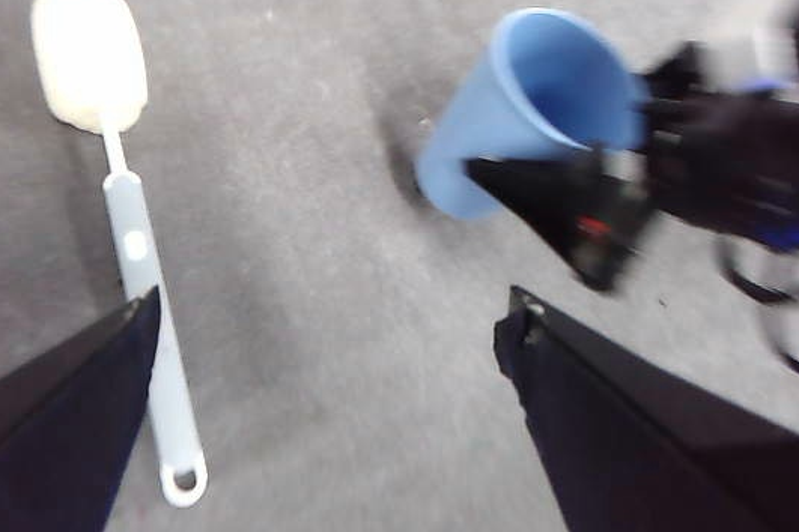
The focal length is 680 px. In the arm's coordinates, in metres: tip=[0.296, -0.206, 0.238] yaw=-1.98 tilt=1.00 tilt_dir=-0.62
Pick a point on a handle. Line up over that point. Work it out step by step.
Handle: at (182, 472)
Spot straight below the gripper: (183, 505)
Gap right in the image: about -0.002 m
Gap up in the image: about 0.014 m
Image right, in the arm's axes = (cos(yaw), sin(yaw)) = (cos(-1.98), sin(-1.98)) = (-0.398, -0.917)
Image up, in the arm's axes = (-sin(yaw), cos(yaw)) = (0.917, -0.398)
Move = gap right * image right + gap up * image up = -0.002 * (-0.398, -0.917) + 0.014 * (0.917, -0.398) = (0.014, -0.004) m
New position = tip + move = (0.296, -0.206) + (0.014, -0.004) = (0.310, -0.210) m
Length of the move = sqrt(0.014^2 + (-0.004)^2) = 0.015 m
Lined up before the move (within 0.02 m)? 0.015 < 0.02, so yes
